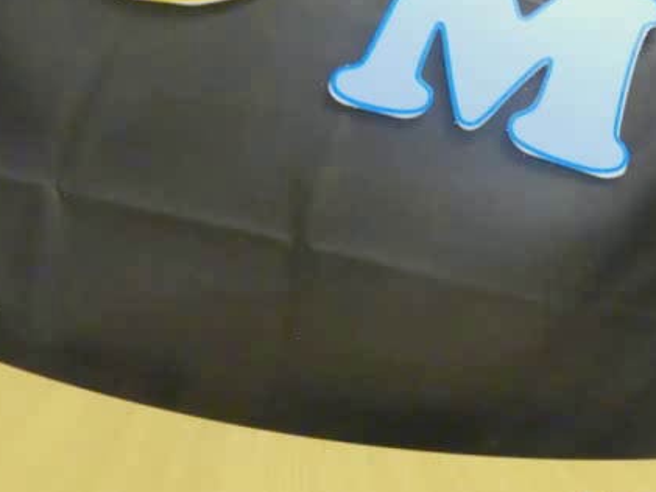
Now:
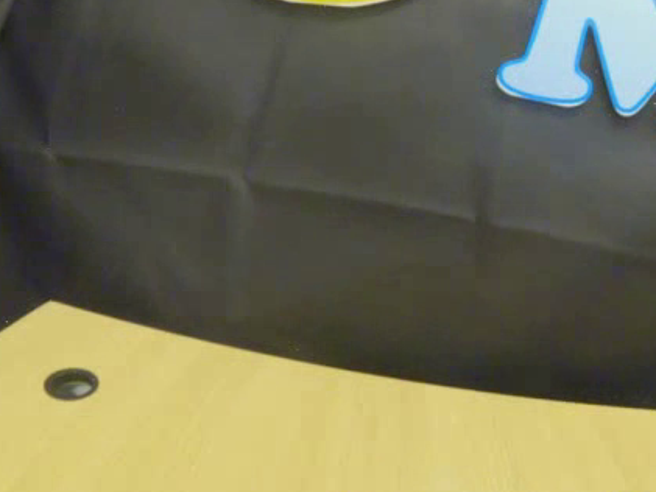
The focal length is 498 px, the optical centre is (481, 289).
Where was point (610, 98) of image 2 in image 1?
[452, 110]
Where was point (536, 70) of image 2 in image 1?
[373, 77]
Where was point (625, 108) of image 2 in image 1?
[468, 120]
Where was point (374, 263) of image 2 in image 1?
[182, 286]
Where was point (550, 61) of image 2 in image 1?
[390, 67]
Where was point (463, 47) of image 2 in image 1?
[304, 50]
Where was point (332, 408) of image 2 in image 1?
[114, 447]
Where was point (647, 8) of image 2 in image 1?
[506, 13]
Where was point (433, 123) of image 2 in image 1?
[254, 131]
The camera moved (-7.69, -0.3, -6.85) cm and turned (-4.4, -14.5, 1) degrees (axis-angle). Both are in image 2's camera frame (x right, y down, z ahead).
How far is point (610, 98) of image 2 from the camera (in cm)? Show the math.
Same point in image 1: (452, 110)
Lens distortion: too large to triangulate
Depth ≈ 65.7 cm
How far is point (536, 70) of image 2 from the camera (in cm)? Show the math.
Same point in image 1: (373, 77)
Lens distortion: too large to triangulate
Depth ≈ 64.1 cm
